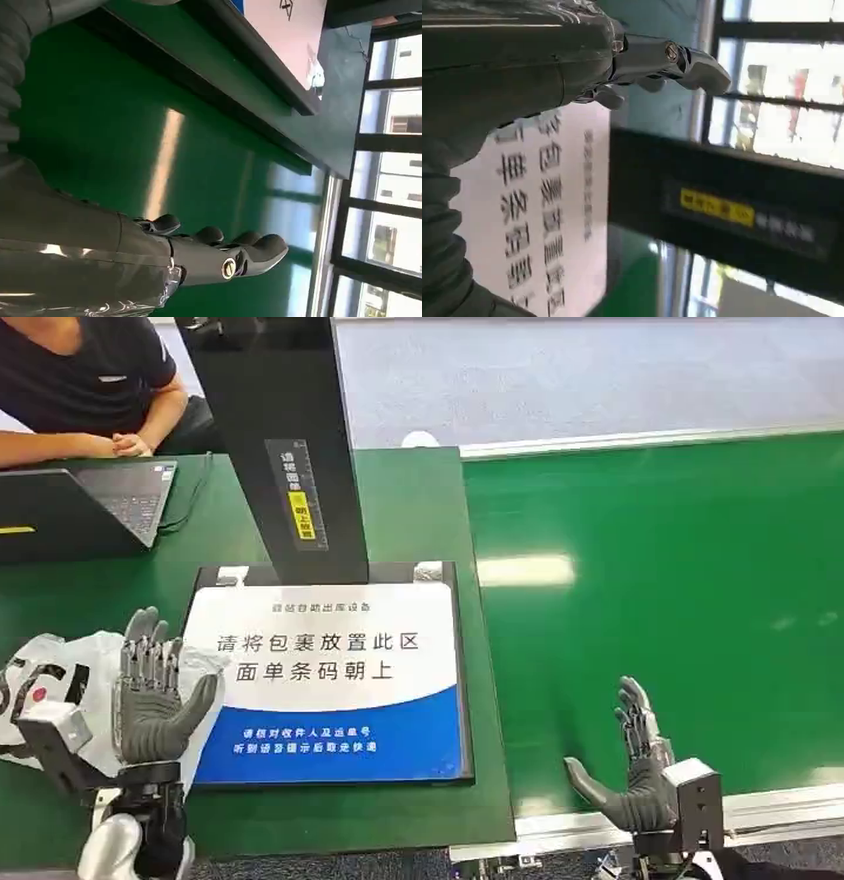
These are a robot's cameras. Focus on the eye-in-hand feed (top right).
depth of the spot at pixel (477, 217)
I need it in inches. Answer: About 10.2 inches
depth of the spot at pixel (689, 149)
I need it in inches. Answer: About 13.5 inches
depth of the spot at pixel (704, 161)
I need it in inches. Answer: About 13.1 inches
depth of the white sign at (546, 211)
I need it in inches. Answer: About 13.1 inches
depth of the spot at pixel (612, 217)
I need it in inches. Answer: About 17.1 inches
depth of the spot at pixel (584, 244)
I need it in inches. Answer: About 15.9 inches
